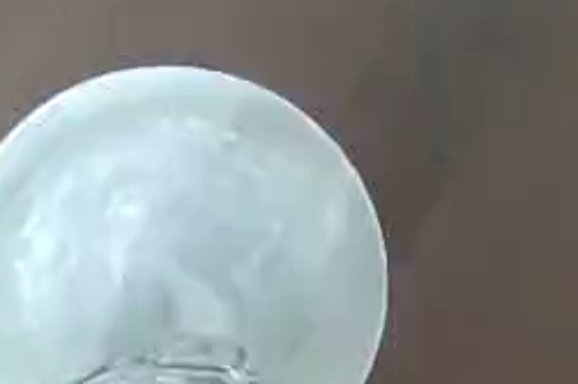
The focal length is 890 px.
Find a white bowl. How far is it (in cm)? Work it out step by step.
Position in the image: (166, 205)
Edges: (160, 67), (168, 347)
Size in pixels = √((168 − 160)² + (347 − 67)²) = 280 px
Real size ≈ 7.9 cm
Distance from the camera = focal length × real size / size in pixels = 890 × 7.9 / 280 = 25.1 cm
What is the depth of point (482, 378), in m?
0.301
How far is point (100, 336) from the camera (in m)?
0.257
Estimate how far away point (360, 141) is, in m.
0.286
